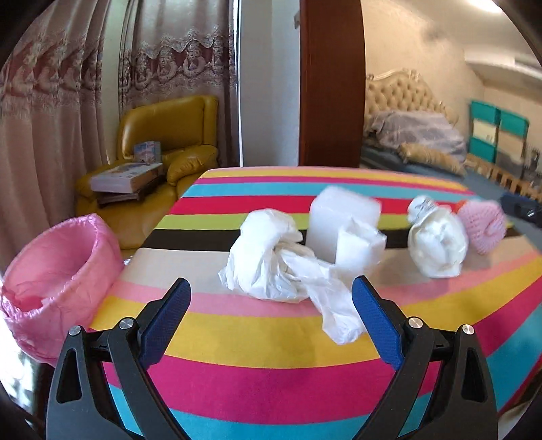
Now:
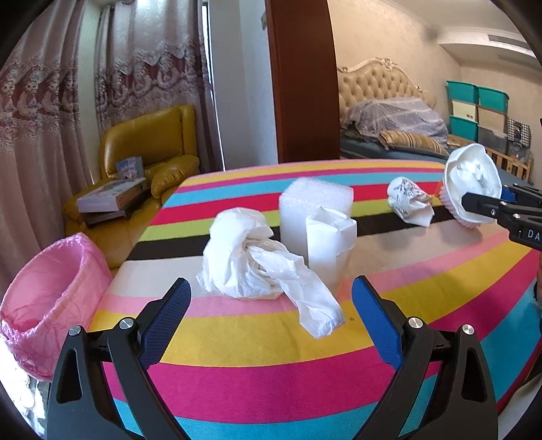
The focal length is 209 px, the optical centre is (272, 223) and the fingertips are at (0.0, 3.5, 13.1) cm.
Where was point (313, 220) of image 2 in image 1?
[346, 231]
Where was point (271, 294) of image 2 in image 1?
[296, 298]
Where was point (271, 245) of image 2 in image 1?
[300, 250]
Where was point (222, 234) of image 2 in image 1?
[254, 234]
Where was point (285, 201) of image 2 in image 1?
[317, 208]
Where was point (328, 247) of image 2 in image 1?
[357, 259]
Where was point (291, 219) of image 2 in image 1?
[321, 226]
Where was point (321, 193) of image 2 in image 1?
[352, 204]
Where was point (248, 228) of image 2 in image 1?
[281, 232]
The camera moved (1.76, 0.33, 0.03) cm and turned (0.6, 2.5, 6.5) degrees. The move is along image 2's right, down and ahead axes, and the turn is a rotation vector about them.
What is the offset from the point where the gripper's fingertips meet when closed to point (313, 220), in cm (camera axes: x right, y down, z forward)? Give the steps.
Match in image 1: (346, 231)
Lens distortion: too large to triangulate
Depth ~ 13.8 cm
Right of the camera = (x - centre x) * depth / focal length = (313 - 272) * 13.8 / 209 = 2.7 cm
Down from the camera = (y - centre y) * depth / focal length = (220 - 223) * 13.8 / 209 = -0.2 cm
Offset = (right, down, depth) - fingertips = (2.7, -0.2, 13.8) - (0.0, 3.5, 13.1) = (2.7, -3.7, 0.7) cm
Between the fingers? no
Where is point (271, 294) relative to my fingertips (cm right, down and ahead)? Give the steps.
Match in image 1: (296, 298)
Lens distortion: small
With the camera's turn undone = (296, 298) rotated by (-0.6, -2.5, -6.5) degrees = (295, 297)
Shift in x = 295 - 271 = 24 px
Pixels from centre = 295 - 272 = 23 px
Depth = (focal length * move right - pixels from centre * move ahead) / shift = (209 * 1.76 - 23 * 0.03) / 24 = (367.84 - 0.69) / 24 = 367.15 / 24 = 15.3 cm
Right of the camera ~ -0.1 cm
Down from the camera ~ 5.4 cm
Offset = (right, down, depth) - fingertips = (-0.1, 5.4, 15.3) - (0.0, 3.5, 13.1) = (-0.1, 1.9, 2.2) cm
Between the fingers? no
